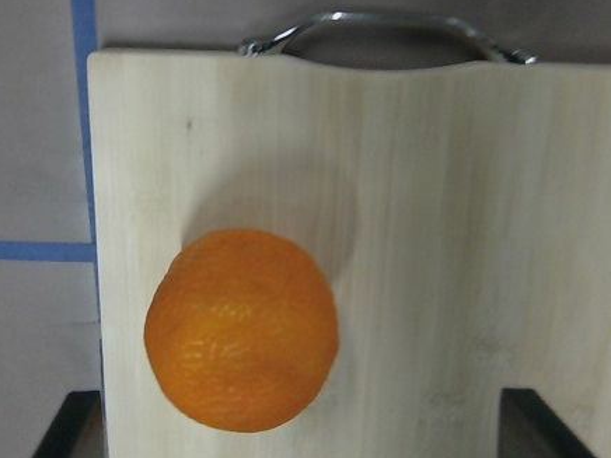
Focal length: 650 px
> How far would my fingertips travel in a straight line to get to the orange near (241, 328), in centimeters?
6.4 cm
